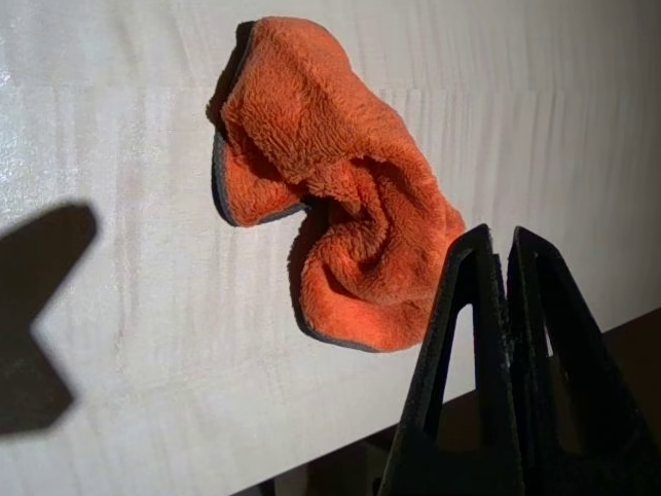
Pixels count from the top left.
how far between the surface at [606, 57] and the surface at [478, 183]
~180 millimeters
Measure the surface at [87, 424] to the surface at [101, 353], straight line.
~31 millimeters
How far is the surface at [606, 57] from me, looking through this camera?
~511 millimeters
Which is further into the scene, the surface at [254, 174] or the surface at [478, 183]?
the surface at [478, 183]
